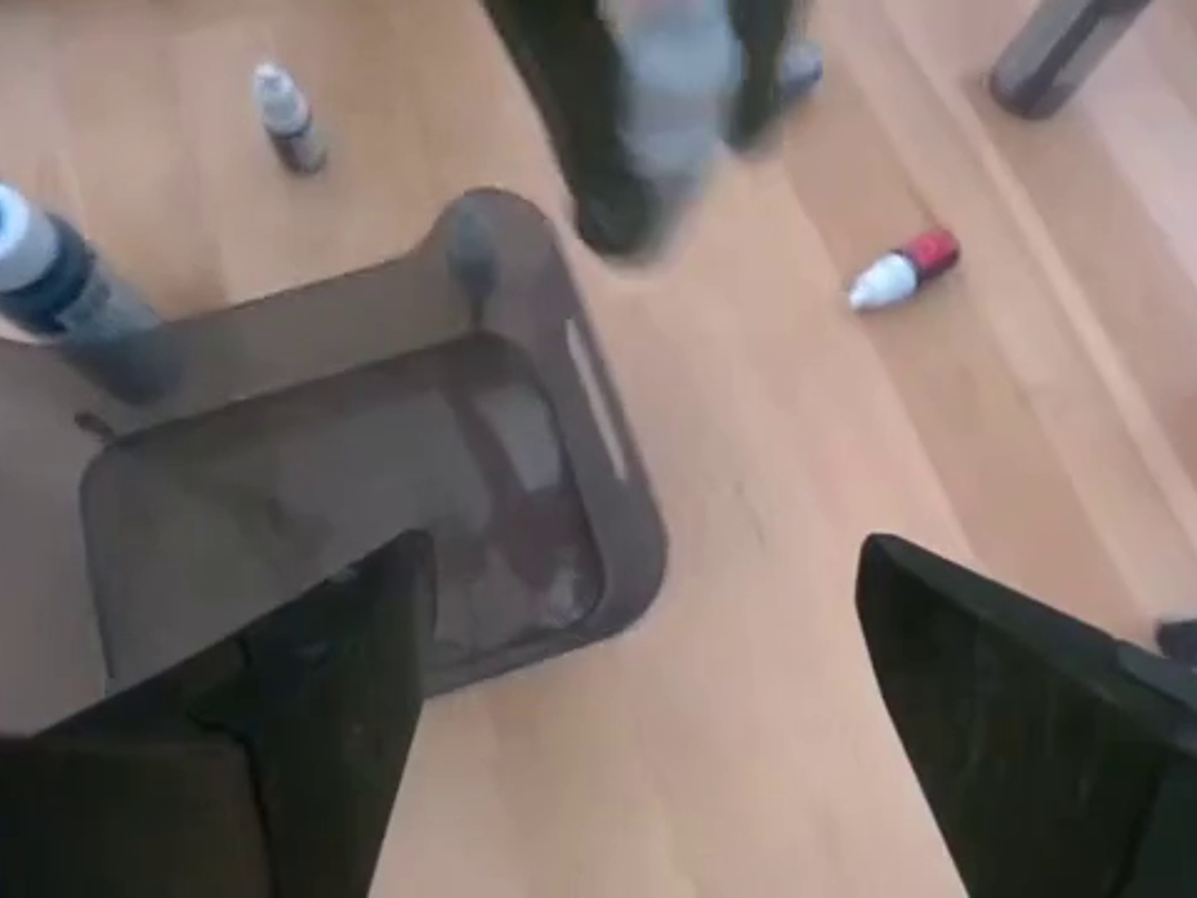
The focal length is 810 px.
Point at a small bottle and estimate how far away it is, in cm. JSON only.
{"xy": [280, 101], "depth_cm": 30.5}
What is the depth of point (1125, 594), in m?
0.29
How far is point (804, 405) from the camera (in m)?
0.32
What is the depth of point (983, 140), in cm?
35.3
